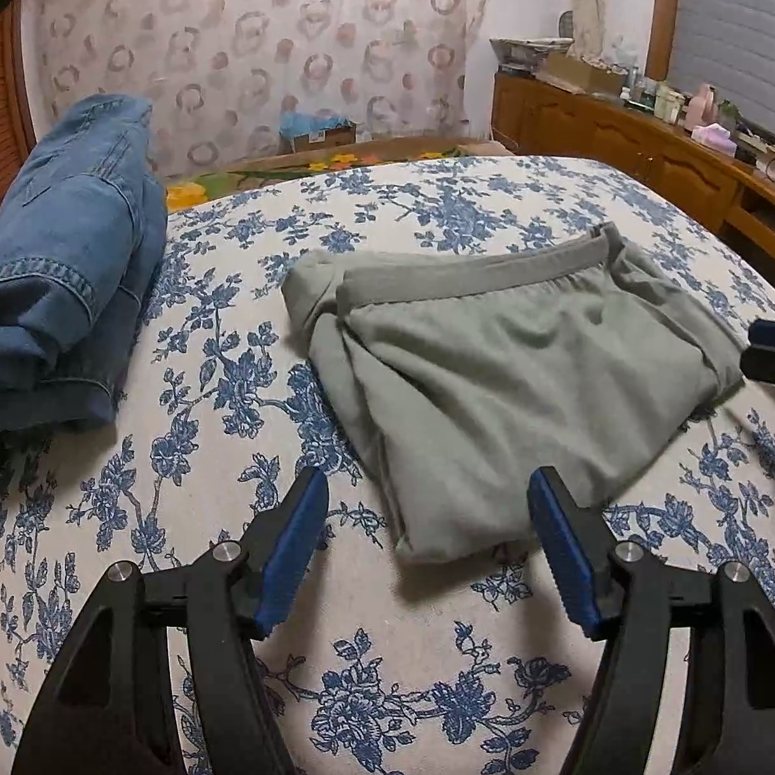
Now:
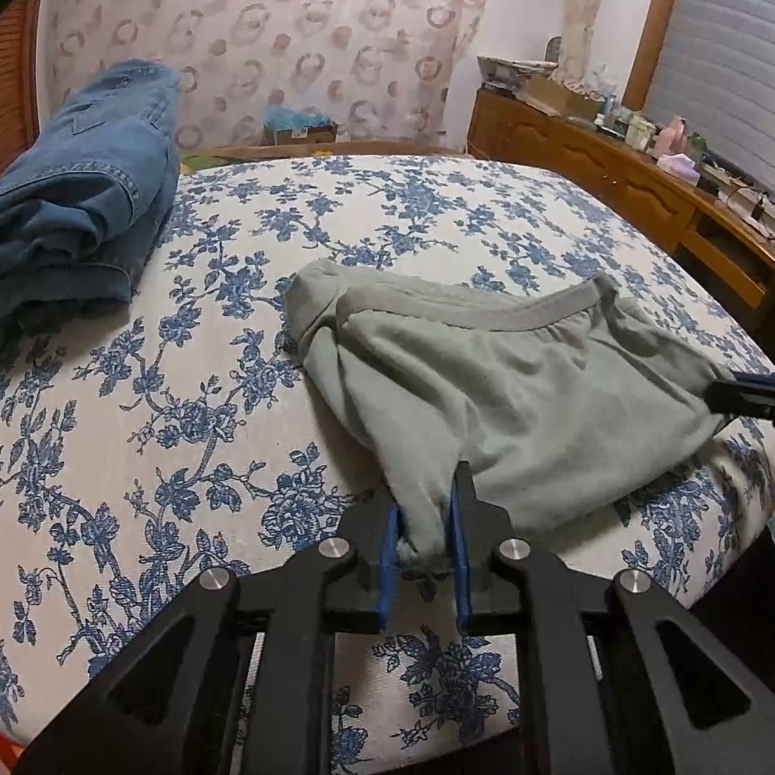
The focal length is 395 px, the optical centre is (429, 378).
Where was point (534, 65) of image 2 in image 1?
[550, 43]
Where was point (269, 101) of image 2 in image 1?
[282, 108]
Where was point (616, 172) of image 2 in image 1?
[650, 148]
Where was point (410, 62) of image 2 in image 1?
[421, 52]
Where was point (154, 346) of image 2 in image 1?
[148, 482]
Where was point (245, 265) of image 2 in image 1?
[249, 346]
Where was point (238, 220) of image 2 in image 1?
[238, 275]
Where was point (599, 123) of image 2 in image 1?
[625, 97]
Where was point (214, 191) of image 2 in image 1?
[211, 234]
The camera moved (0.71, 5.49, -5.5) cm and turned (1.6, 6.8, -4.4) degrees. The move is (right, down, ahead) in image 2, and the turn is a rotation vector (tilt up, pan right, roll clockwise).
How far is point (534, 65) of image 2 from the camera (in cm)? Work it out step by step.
Match in image 1: (550, 43)
Lens distortion: too large to triangulate
Estimated depth ≈ 157.0 cm
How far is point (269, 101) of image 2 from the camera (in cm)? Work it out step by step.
Match in image 1: (282, 108)
Lens distortion: too large to triangulate
Estimated depth ≈ 148.9 cm
